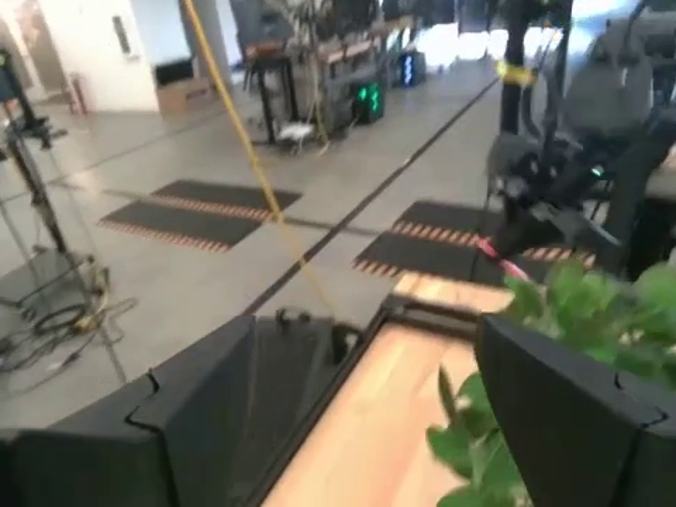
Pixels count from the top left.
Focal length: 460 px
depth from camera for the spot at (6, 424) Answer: 1.94 m
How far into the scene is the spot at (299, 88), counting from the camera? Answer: 4.93 m
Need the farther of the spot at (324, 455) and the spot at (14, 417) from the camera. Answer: the spot at (14, 417)
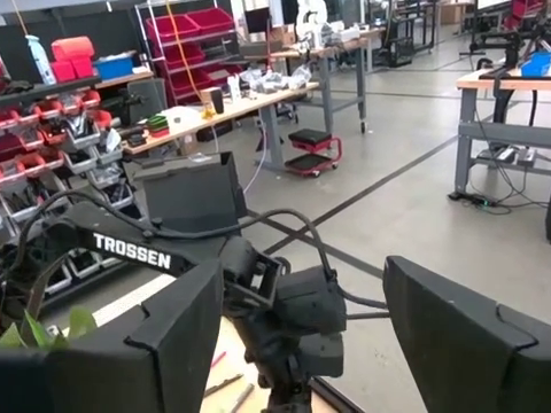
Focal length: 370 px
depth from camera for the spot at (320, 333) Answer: 0.42 m
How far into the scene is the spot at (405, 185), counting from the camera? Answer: 2.97 m
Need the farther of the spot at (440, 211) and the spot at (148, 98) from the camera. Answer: the spot at (148, 98)
